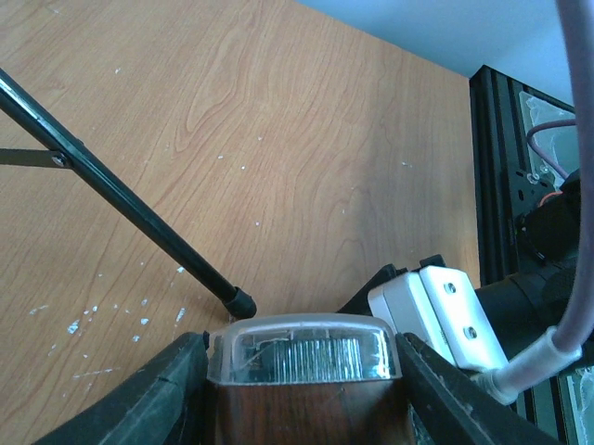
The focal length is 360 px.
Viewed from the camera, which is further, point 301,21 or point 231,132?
point 301,21

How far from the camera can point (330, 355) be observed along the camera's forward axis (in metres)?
0.08

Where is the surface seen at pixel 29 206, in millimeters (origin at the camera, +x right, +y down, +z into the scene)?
(-197, -13, 267)

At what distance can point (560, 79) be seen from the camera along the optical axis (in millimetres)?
556

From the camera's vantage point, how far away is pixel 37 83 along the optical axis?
1.047 ft

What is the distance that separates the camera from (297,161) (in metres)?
0.36

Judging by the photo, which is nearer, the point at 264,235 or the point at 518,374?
the point at 518,374

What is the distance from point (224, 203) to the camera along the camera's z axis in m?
0.32

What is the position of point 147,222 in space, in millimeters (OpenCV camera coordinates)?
(-83, 0, 204)

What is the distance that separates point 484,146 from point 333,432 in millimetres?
483

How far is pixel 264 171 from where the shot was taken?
13.57 inches

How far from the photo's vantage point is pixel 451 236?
0.37m

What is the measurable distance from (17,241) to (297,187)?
224 millimetres

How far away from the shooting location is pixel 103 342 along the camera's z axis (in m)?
0.24

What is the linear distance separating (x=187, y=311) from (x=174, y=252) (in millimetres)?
65

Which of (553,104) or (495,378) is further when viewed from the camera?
(553,104)

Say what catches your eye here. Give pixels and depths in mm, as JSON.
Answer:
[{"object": "black tripod music stand", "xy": [130, 201], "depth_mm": 196}]

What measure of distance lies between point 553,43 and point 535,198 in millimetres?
266
